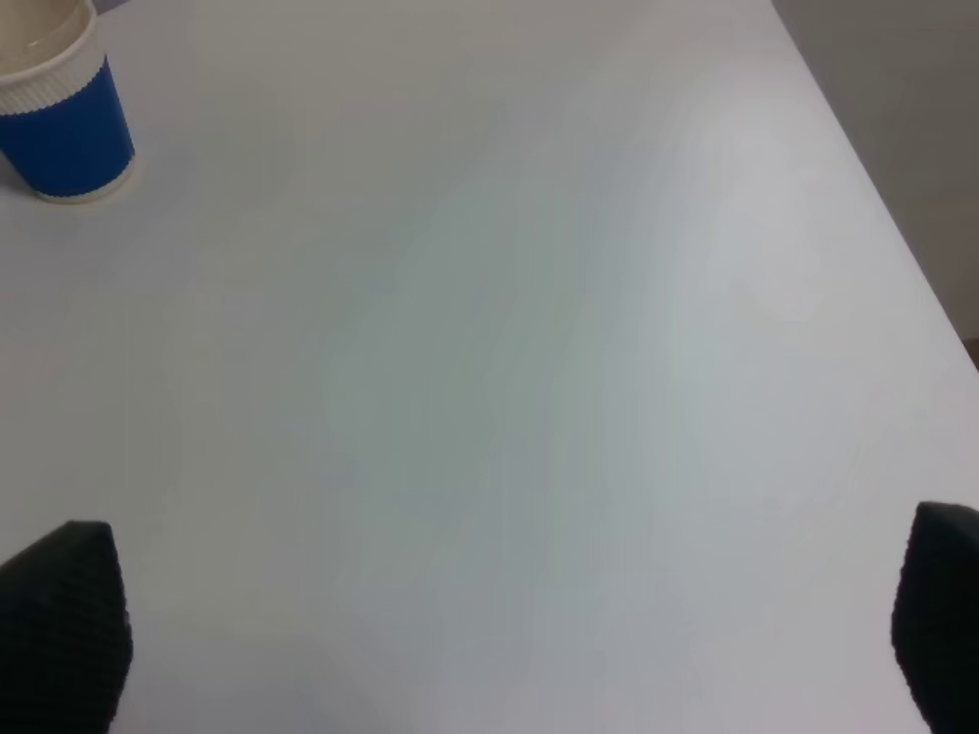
Operator: how far forward must the claw go to be level with the blue-and-white cup at (60, 113)
Robot: ~34.7 centimeters
Operator: Is the blue-and-white cup at (60, 113) higher or lower than the gripper's aim point in the wrist camera, and by what distance?
Robot: 2.0 centimeters up
Operator: How much left-right adjustment before the fingers are lined up with the blue-and-white cup at (60, 113)?
Robot: 20.1 centimeters to the left
